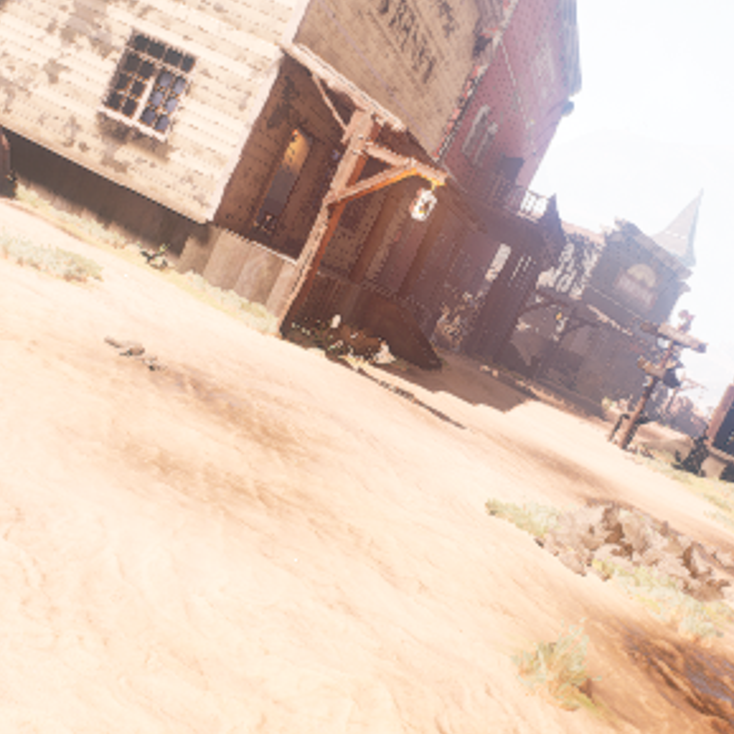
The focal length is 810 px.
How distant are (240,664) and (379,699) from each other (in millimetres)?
605

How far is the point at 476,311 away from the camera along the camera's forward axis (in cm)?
2574

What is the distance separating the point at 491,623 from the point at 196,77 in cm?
1153

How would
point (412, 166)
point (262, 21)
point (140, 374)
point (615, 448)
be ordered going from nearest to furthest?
point (140, 374) → point (412, 166) → point (262, 21) → point (615, 448)

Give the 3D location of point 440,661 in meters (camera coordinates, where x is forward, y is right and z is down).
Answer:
(3.94, 0.37, 1.43)

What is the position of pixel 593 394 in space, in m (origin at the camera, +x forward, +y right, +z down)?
(37.85, 10.83, 1.31)

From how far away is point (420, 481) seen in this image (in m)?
7.48

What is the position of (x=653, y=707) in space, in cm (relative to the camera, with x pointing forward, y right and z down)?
(454, 165, 194)

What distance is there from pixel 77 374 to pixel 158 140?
29.1 feet

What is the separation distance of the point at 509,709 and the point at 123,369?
4.23 m

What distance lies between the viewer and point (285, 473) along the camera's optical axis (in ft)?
19.2

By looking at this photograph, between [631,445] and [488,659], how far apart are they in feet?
62.0

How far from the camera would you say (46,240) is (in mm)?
11100

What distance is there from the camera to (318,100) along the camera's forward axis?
15.1 m

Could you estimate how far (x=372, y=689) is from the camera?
3373mm

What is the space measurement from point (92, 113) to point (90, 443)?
1112 cm

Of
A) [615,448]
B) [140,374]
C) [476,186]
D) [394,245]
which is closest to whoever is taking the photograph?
[140,374]

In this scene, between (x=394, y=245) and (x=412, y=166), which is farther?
(x=394, y=245)

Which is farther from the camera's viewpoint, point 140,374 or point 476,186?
point 476,186

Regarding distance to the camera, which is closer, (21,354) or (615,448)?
(21,354)

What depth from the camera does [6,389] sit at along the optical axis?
505 centimetres

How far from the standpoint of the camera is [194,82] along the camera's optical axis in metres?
13.7

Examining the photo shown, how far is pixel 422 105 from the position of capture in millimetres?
20169
